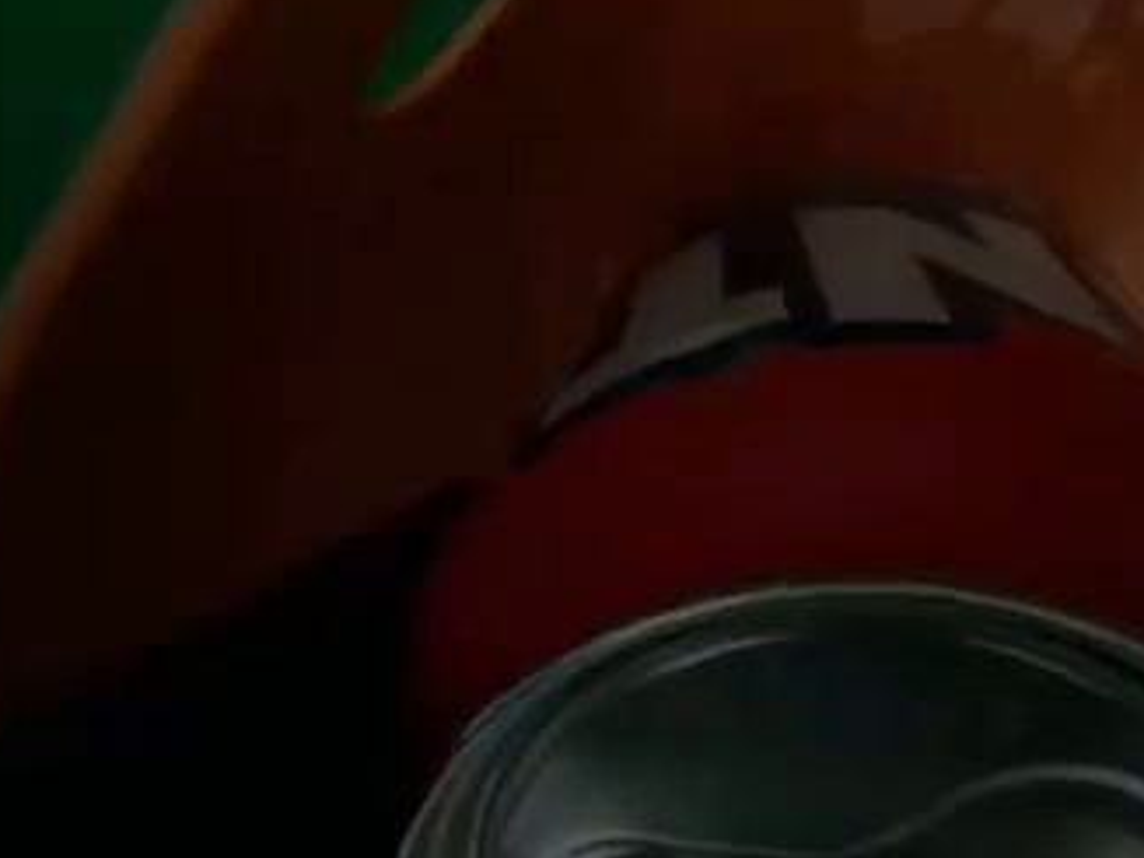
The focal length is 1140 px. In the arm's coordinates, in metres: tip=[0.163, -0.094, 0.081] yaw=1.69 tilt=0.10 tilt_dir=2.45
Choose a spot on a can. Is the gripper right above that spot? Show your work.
Can: pixel (827, 765)
Going straight down, the gripper lands at: (843, 530)
Gap right in the image ≈ -0.008 m
Gap up in the image ≈ 0.003 m
Image right, in the arm's axes = (cos(yaw), sin(yaw)) = (cos(1.69), sin(1.69)) = (-0.119, 0.993)
Image up, in the arm's axes = (-sin(yaw), cos(yaw)) = (-0.993, -0.119)
Move = gap right × image right + gap up × image up = -0.008 × (-0.119, 0.993) + 0.003 × (-0.993, -0.119) = (-0.002, -0.008) m
Goal = tip + move = (0.163, -0.094) + (-0.002, -0.008) = (0.161, -0.102) m
Length of the move = √((-0.002)² + (-0.008)²) = 0.008 m
Lined up (within 0.02 m)? 0.008 < 0.02, so yes
